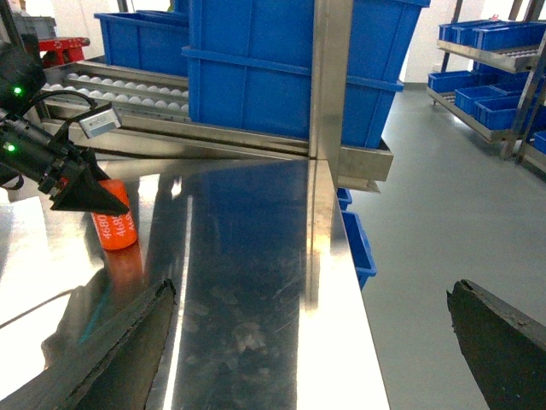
the capacitor seen at x=115, y=229 sideways distance from gripper = left 8.8 inches
forward TCP travel left to the capacitor seen at x=115, y=229 = 11.1 inches
